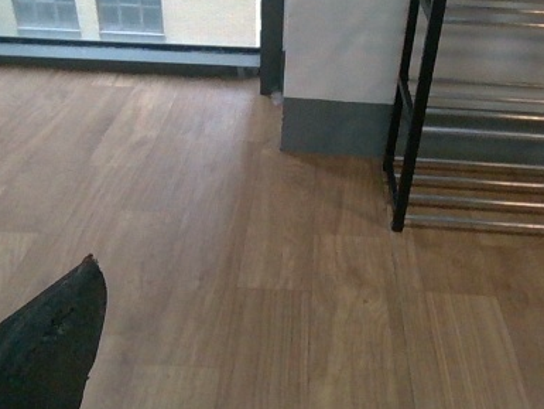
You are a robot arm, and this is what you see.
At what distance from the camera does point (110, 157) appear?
~110.3cm

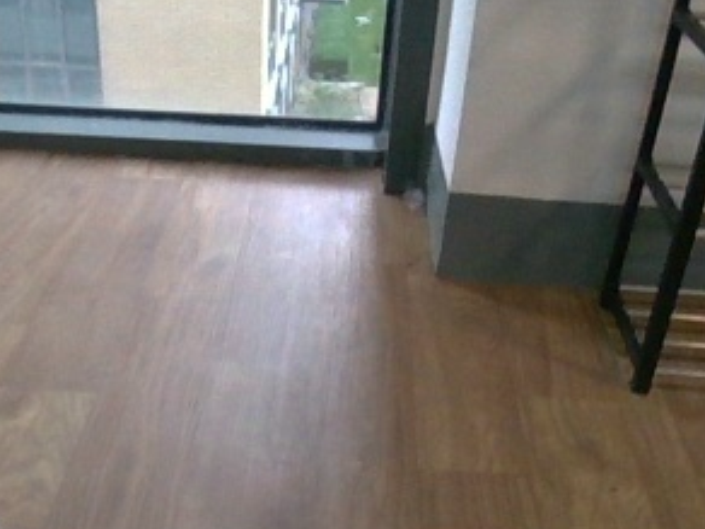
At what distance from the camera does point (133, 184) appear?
~146.4cm

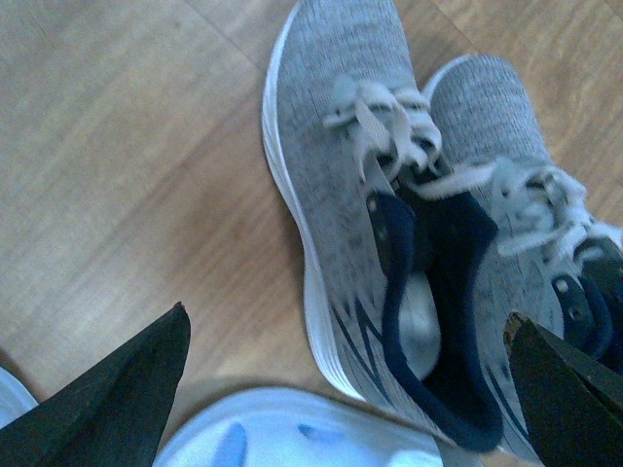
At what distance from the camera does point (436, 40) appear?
~28.5cm

